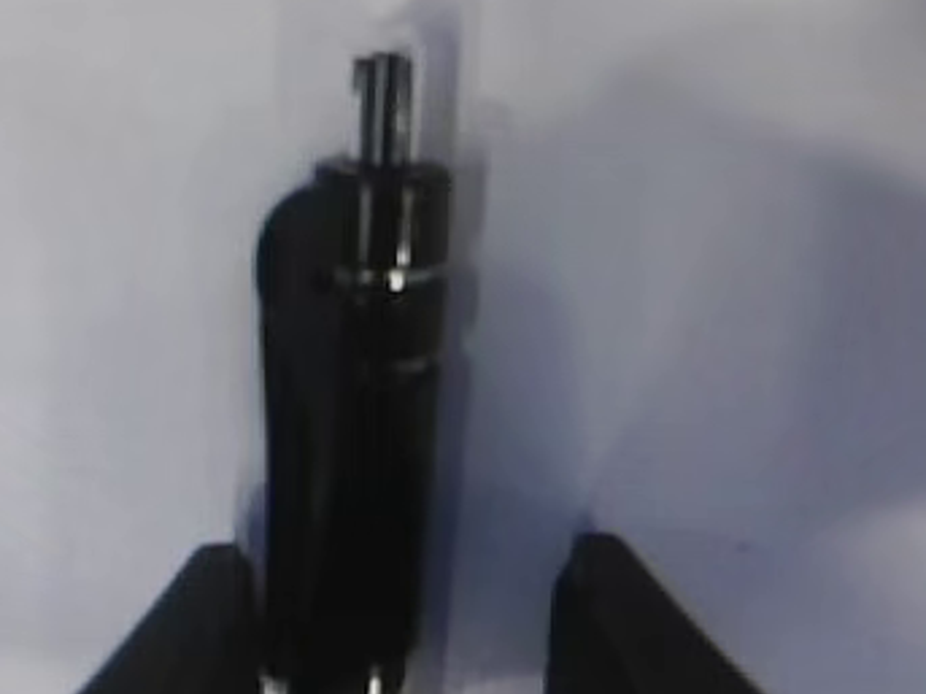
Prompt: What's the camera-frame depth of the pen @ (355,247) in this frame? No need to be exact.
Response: 4 in.

